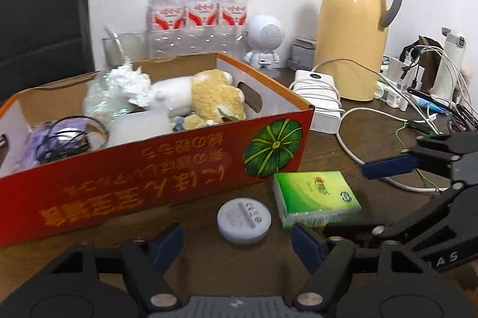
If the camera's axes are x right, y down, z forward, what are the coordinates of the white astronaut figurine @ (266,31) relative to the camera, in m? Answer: (0.055, -0.264, 0.440)
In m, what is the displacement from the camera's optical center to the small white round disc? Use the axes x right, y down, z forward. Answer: (0.004, 0.040, 0.184)
